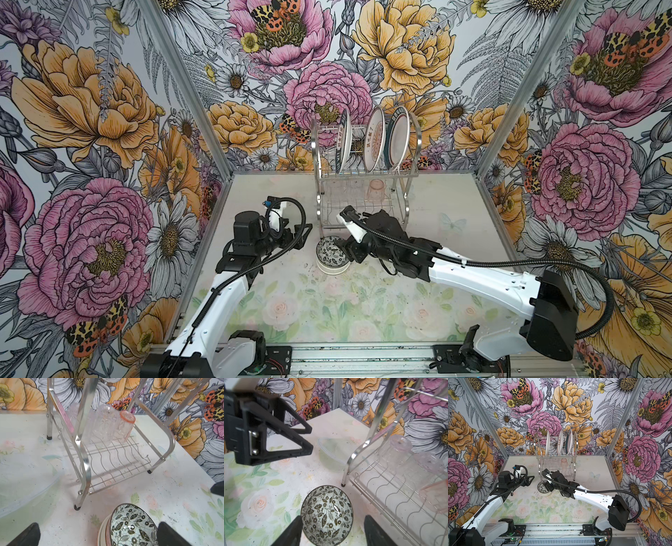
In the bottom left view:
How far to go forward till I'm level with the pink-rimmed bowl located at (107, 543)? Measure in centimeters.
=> Roughly 5.5 centimeters ahead of the tips.
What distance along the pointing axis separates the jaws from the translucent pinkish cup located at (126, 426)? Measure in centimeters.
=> The translucent pinkish cup located at (126, 426): 33.0 centimeters.
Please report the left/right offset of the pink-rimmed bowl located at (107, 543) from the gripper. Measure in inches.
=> It's 0.6 inches right.
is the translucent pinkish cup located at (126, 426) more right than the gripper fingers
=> Yes
